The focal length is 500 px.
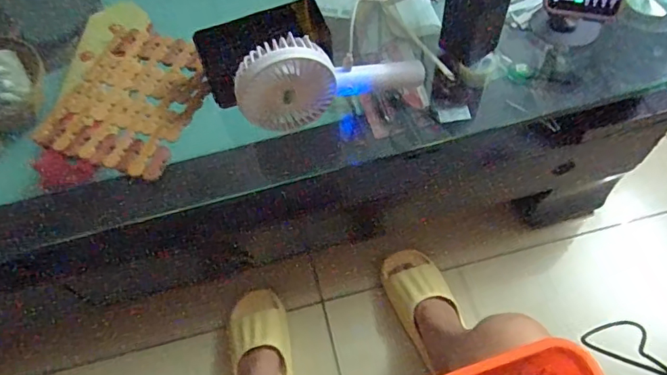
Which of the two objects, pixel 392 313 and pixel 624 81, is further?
pixel 392 313

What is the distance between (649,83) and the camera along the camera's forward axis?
730mm

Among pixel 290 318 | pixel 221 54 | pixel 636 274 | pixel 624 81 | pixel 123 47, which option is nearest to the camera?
pixel 221 54

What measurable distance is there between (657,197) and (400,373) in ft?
2.553

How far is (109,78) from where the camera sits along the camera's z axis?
24.26 inches

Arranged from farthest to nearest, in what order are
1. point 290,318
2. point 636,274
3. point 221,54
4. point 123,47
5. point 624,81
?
point 636,274 > point 290,318 > point 624,81 > point 123,47 > point 221,54

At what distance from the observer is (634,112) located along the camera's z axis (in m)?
0.776

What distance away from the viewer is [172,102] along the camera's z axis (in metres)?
0.585

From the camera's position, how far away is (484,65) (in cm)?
76.8

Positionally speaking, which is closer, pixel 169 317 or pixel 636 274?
pixel 169 317

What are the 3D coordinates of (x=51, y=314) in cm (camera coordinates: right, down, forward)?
(-46.0, 20.7, 81.0)

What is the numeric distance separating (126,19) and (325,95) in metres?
0.595

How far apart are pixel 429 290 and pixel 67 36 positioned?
794mm

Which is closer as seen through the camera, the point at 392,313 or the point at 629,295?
the point at 392,313

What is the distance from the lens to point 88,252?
2.761 feet

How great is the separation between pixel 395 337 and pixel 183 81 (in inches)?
22.56

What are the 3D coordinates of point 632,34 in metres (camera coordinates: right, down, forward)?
(0.421, -0.214, 0.698)

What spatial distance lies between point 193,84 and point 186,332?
1.624 feet

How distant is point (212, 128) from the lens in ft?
1.900

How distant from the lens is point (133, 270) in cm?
86.9

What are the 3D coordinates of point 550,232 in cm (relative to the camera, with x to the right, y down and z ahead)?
(43.0, 8.9, 98.2)

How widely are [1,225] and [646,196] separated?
4.400 ft

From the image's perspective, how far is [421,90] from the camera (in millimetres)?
759
